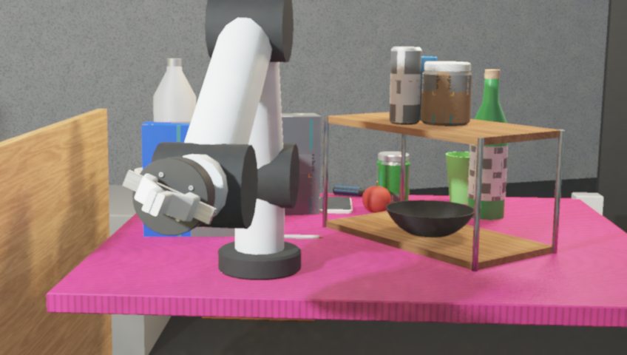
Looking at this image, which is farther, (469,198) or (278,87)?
(469,198)

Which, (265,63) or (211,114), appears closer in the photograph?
(211,114)

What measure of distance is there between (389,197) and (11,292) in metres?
0.769

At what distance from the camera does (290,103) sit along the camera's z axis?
211.09 inches

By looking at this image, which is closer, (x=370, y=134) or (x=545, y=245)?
(x=545, y=245)

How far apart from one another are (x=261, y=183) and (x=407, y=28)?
4.362m

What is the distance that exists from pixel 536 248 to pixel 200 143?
0.720m

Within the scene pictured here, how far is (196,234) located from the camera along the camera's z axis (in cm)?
165.8

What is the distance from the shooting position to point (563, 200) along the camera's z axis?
2.071 m

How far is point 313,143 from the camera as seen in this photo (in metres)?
1.842

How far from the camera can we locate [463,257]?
1495mm

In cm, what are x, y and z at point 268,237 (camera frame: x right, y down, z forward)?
(-7.0, 9.2, 140.1)

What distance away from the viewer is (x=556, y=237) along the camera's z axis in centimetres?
157.2

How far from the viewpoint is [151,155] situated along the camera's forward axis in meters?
1.627

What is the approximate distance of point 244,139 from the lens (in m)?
1.126

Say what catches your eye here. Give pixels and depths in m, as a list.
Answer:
- screwdriver (348, 191): 2.061 m

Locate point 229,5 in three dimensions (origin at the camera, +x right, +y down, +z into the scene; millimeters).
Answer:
(-117, -239, 1265)

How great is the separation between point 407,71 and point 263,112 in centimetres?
34.7
